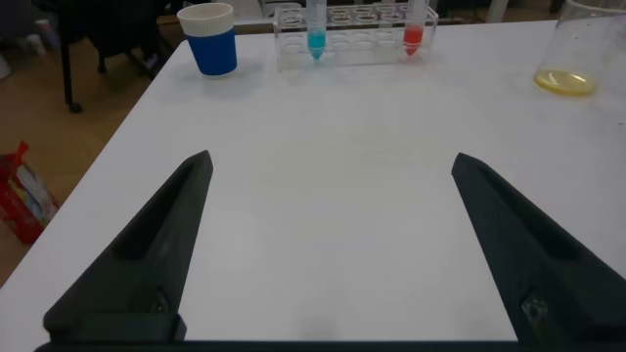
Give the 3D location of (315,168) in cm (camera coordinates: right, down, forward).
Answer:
(0.8, -0.7, 32.8)

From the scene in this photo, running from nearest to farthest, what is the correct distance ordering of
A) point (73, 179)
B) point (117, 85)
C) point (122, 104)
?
point (73, 179)
point (122, 104)
point (117, 85)

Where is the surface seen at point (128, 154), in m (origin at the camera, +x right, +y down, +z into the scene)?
(-0.204, -0.024, 0.358)

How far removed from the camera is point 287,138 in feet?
1.207

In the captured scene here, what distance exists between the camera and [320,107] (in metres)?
0.414

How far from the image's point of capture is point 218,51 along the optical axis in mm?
451

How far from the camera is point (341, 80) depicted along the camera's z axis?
0.464m

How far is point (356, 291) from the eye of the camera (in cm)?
23.1

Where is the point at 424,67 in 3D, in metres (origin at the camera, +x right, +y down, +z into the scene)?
(0.179, -0.165, 0.484)

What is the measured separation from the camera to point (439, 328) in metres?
0.210

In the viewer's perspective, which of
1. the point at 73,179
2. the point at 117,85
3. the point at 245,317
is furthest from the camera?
the point at 117,85

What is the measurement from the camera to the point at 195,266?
252mm

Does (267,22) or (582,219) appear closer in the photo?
(582,219)

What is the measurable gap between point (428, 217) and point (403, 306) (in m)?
0.087

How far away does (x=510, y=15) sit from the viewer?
2715 mm

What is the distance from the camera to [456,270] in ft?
0.786

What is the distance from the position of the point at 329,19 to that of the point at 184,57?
0.257 m

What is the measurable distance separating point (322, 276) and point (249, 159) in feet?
0.514

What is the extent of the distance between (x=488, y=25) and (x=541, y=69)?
235 mm

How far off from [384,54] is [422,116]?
173 millimetres

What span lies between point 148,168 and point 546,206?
39.2cm

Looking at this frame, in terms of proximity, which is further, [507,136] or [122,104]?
[122,104]
